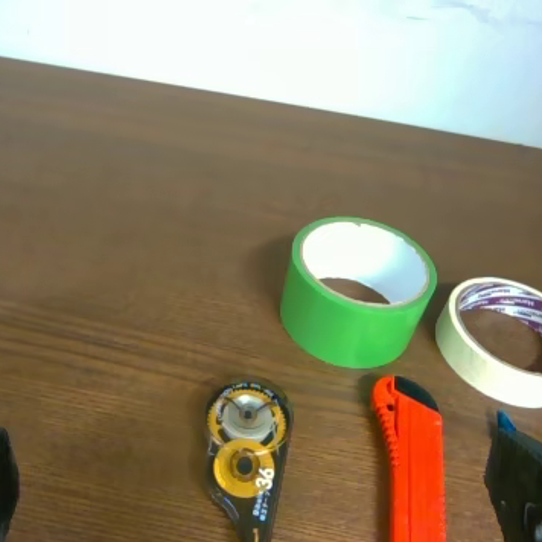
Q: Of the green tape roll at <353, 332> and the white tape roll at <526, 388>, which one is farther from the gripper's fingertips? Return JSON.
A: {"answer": "white tape roll"}
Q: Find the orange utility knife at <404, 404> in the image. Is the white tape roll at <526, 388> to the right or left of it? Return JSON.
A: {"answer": "right"}
